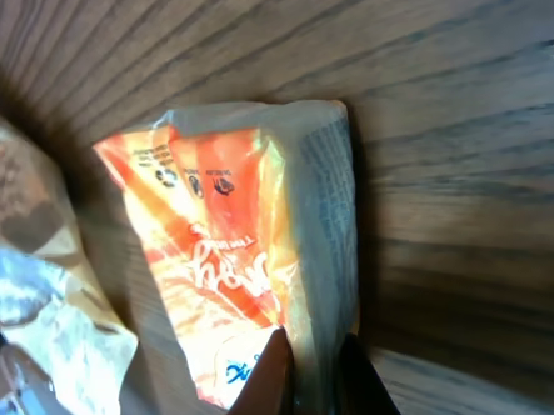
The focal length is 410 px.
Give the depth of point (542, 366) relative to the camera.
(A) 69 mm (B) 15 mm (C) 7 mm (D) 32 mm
A
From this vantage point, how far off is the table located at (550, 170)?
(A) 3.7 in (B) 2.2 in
B
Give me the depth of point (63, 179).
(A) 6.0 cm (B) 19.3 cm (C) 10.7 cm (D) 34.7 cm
B
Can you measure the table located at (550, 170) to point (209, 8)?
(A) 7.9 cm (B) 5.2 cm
A
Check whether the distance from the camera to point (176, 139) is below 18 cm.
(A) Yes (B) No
A
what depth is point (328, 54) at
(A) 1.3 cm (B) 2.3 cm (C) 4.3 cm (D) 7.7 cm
D
